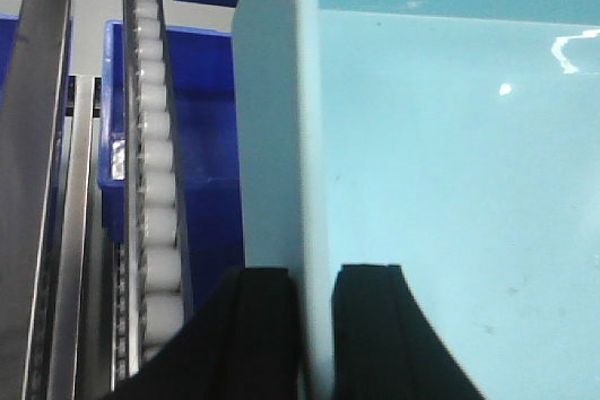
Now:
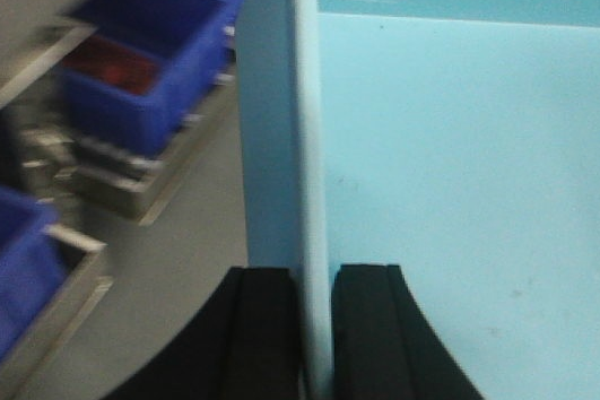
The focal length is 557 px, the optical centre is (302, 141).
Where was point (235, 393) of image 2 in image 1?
on the gripper
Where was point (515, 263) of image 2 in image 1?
[514, 263]
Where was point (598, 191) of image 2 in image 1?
[598, 190]
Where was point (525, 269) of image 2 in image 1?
[524, 268]
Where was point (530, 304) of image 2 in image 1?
[529, 304]
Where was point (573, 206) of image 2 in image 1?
[573, 205]
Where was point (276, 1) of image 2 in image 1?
out of view
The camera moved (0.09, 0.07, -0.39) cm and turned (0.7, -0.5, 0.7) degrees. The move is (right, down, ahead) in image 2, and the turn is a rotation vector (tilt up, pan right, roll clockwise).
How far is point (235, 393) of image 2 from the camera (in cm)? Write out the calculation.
Same point in image 1: it moves with the camera, so can't triangulate
Depth by eye ≈ 7.8 cm
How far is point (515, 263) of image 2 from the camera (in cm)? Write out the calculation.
Same point in image 1: (514, 263)
Lens distortion: small
Corrected for the turn = (514, 263) rotated by (-0.7, 0.5, -0.7) degrees = (522, 268)
Shift in x = 522 - 515 = 7 px, too small to triangulate
Depth by eye ≈ 21.1 cm
